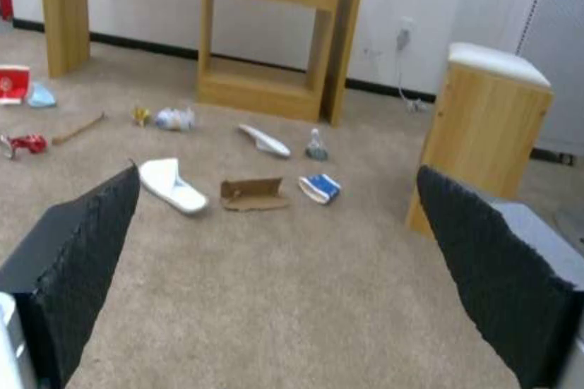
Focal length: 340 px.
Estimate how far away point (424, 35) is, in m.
2.119
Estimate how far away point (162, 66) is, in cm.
195.8
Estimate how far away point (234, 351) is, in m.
0.650
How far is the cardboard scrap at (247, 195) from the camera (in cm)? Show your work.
Real span ~ 19.2 cm
Opposite edges: (220, 197), (279, 193)
Span in pixels = sqrt((279 - 220)**2 + (197 - 193)**2) = 59 px
Distance = focal length * real span / span in pixels = 340 * 19.2 / 59 = 110.6 cm
